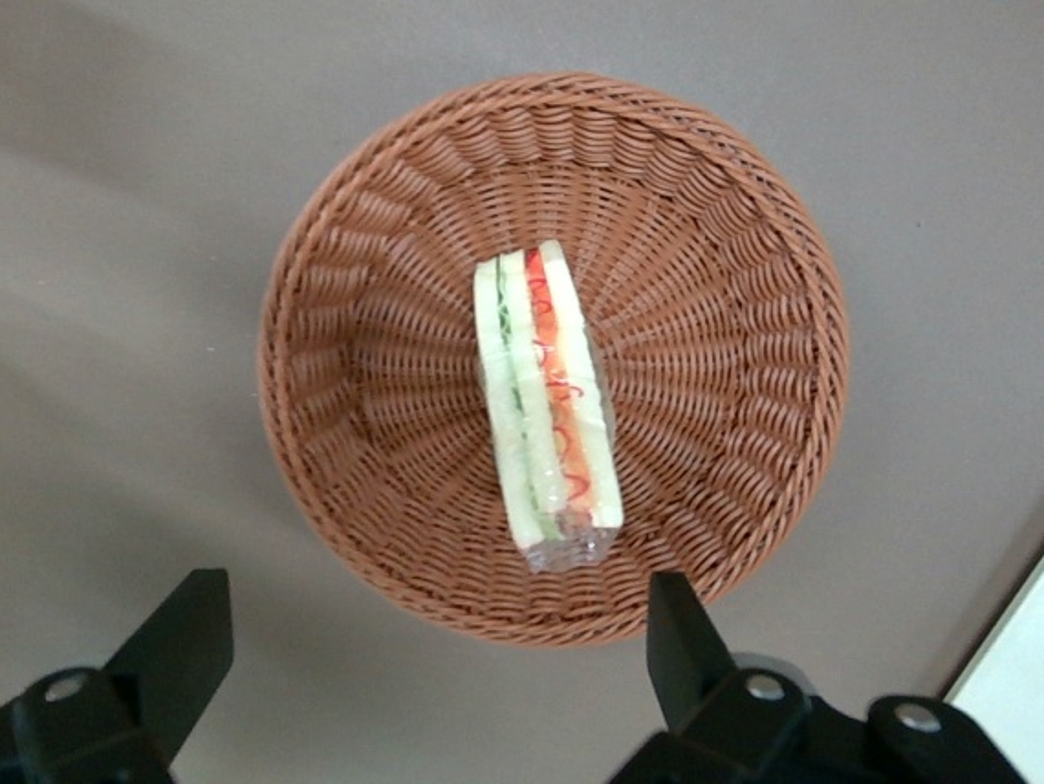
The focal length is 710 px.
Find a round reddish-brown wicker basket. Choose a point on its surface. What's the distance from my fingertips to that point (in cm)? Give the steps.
Where the fingertips would meet: at (444, 581), depth: about 16.3 cm
Round reddish-brown wicker basket: at (706, 279), depth: about 38.0 cm
Ahead = object depth - fingertip depth = 38.0 - 16.3 = 21.7 cm
Right of the fingertips: about 12.4 cm
Down from the fingertips: about -9.2 cm
Total distance = sqrt(ahead^2 + right^2 + down^2) = sqrt(21.7^2 + 12.4^2 + (-9.2)^2) = 26.6 cm
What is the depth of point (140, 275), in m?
0.408
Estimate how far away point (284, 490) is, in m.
0.431
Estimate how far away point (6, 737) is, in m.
0.098
